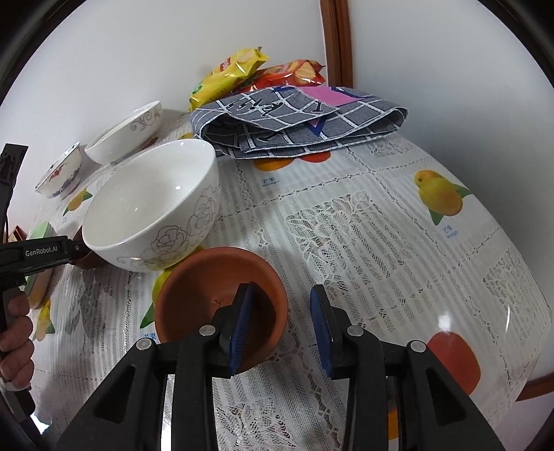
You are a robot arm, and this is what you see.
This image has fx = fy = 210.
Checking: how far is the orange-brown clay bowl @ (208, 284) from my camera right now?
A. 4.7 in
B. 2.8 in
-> A.
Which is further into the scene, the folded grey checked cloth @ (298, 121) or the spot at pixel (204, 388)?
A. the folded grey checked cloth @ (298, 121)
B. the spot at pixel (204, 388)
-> A.
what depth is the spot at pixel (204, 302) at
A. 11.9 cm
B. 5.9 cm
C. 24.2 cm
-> A.
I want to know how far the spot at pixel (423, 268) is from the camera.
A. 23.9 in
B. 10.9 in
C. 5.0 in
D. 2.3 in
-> C.
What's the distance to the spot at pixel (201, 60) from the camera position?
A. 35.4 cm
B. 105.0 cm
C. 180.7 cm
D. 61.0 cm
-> A.
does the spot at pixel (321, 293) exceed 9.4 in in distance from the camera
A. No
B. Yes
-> A.
